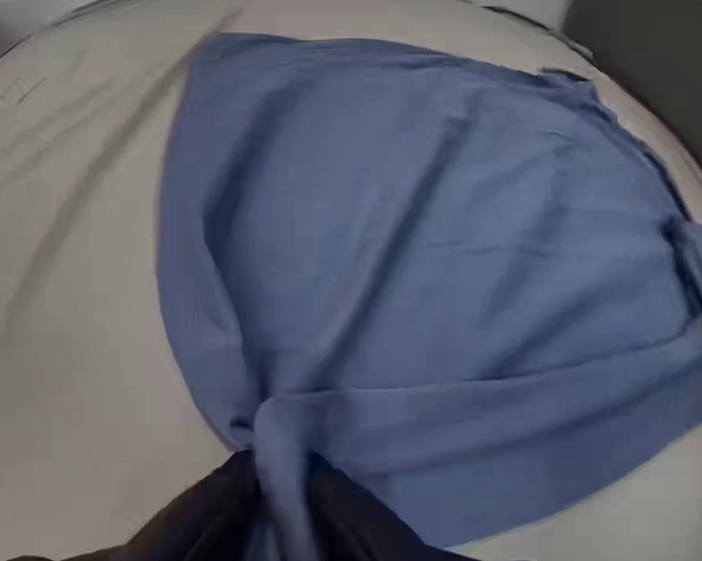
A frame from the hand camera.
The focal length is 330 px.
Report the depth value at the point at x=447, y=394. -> It's about 14.3 centimeters away.
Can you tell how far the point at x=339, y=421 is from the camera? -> Its depth is about 12.8 centimeters.
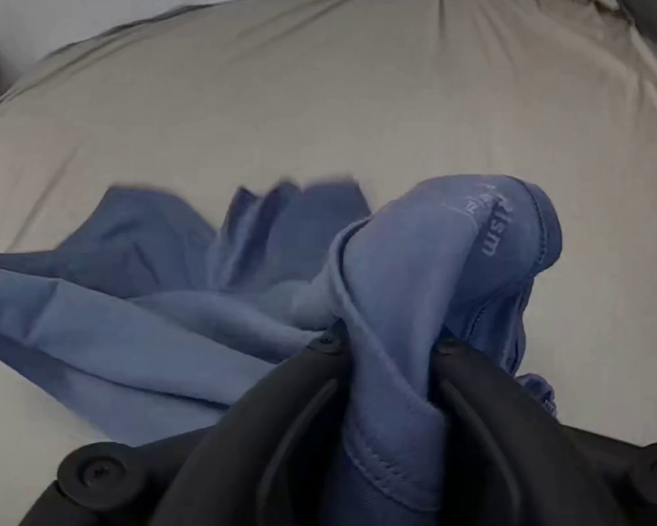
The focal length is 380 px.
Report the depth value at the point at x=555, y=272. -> It's about 31.1 centimeters away.
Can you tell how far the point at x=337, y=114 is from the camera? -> Its depth is about 49.7 centimeters.
